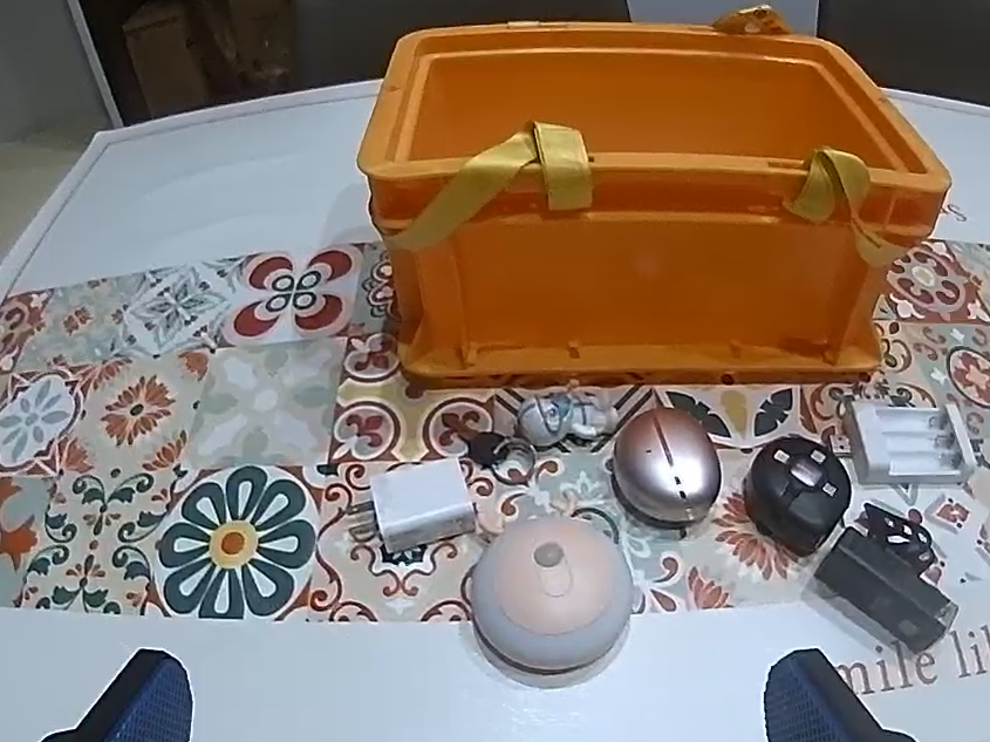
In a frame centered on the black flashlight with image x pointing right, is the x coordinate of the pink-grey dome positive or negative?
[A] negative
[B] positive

A

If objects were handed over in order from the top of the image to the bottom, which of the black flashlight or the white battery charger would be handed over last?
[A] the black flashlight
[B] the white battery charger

A

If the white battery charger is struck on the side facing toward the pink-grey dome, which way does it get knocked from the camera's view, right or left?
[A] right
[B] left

A

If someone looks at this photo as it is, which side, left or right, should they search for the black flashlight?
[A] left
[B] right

B

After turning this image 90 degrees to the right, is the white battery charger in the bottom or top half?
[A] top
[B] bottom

B

